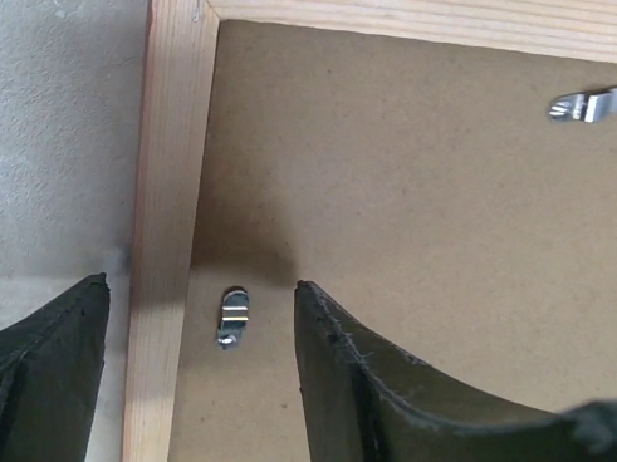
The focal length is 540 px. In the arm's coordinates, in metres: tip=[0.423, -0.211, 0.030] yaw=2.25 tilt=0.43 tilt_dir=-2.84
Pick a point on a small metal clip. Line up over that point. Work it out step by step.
Small metal clip: pixel (235, 299)
Spot straight below the gripper: (198, 271)
Gap right in the picture ≈ 0.011 m
Gap up in the picture ≈ -0.010 m
Picture right, in the arm's axes = (cos(yaw), sin(yaw)) = (cos(2.25), sin(2.25)) = (-0.628, 0.778)
Picture up, in the arm's axes = (-sin(yaw), cos(yaw)) = (-0.778, -0.628)
Move = gap right × picture right + gap up × picture up = 0.011 × (-0.628, 0.778) + (-0.010) × (-0.778, -0.628) = (0.001, 0.015) m
New position = tip + move = (0.423, -0.211) + (0.001, 0.015) = (0.424, -0.196) m
Length of the move = √(0.001² + 0.015²) = 0.015 m
Lined up before the move (within 0.02 m)? 0.015 < 0.02, so yes
